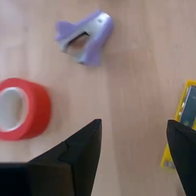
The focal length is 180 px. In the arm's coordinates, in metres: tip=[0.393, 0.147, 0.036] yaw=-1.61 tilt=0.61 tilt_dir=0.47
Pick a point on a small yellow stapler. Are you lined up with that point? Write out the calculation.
Small yellow stapler: at (189, 106)
Going straight down, the gripper lands at: (149, 126)
Gap right in the picture ≈ 0.032 m
Gap up in the picture ≈ 0.016 m
Picture right, in the arm's axes = (cos(yaw), sin(yaw)) = (cos(-1.61), sin(-1.61)) = (-0.039, -0.999)
Picture up, in the arm's axes = (-sin(yaw), cos(yaw)) = (0.999, -0.039)
Move = gap right × picture right + gap up × picture up = 0.032 × (-0.039, -0.999) + 0.016 × (0.999, -0.039) = (0.015, -0.033) m
Target = tip + move = (0.393, 0.147) + (0.015, -0.033) = (0.408, 0.114) m
Length of the move = √(0.015² + (-0.033)²) = 0.036 m
Lined up (within 0.02 m)? 0.036 ≥ 0.02, so no
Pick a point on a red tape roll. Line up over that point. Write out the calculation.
Red tape roll: at (19, 109)
Going straight down, the gripper lands at: (149, 126)
Gap right in the picture ≈ -0.121 m
Gap up in the picture ≈ 0.016 m
Picture right, in the arm's axes = (cos(yaw), sin(yaw)) = (cos(-1.61), sin(-1.61)) = (-0.039, -0.999)
Picture up, in the arm's axes = (-sin(yaw), cos(yaw)) = (0.999, -0.039)
Move = gap right × picture right + gap up × picture up = -0.121 × (-0.039, -0.999) + 0.016 × (0.999, -0.039) = (0.021, 0.120) m
Target = tip + move = (0.393, 0.147) + (0.021, 0.120) = (0.414, 0.267) m
Length of the move = √(0.021² + 0.120²) = 0.122 m
Lined up before the move (within 0.02 m)? 0.122 ≥ 0.02, so no
